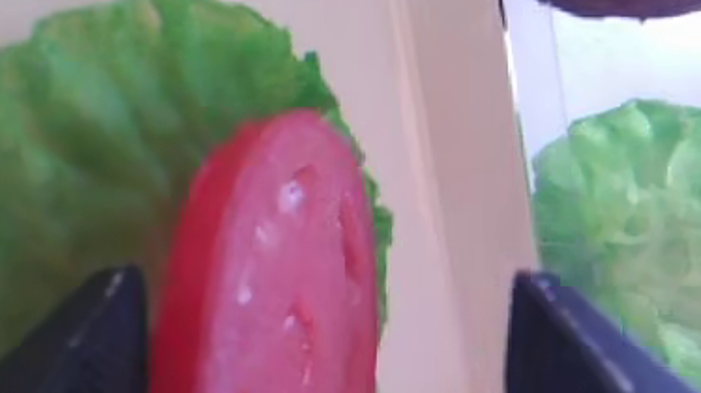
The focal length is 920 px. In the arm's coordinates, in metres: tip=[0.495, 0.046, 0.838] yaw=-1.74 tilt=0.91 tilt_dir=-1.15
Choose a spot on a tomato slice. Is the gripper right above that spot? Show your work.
Tomato slice: at (267, 343)
Where the gripper would land: (265, 298)
Error right in the picture ≈ 0.001 m
Error up in the picture ≈ -0.007 m
Picture right, in the arm's axes = (cos(yaw), sin(yaw)) = (cos(-1.74), sin(-1.74)) = (-0.168, -0.986)
Picture up, in the arm's axes = (-sin(yaw), cos(yaw)) = (0.986, -0.168)
Move = error right · picture right + error up · picture up = 0.001 · (-0.168, -0.986) + (-0.007) · (0.986, -0.168) = (-0.007, 0.000) m
Goal = tip + move = (0.495, 0.046) + (-0.007, 0.000) = (0.488, 0.046) m
Distance to move = √((-0.007)² + 0.000²) = 0.007 m
Lined up (within 0.02 m)? 0.007 < 0.02, so yes
